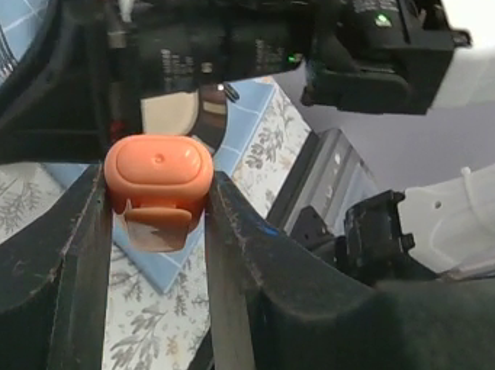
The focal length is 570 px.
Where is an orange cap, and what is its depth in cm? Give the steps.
Pixel: (160, 174)
Opposite edges: (111, 193), (206, 193)
Apparent size = 206 - 111 = 95 px
True size: about 2.0 cm
Depth = focal length * true size / apparent size = 570 * 2.0 / 95 = 12.0 cm
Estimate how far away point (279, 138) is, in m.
0.72
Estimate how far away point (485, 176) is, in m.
0.46
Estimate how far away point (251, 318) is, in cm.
6.5
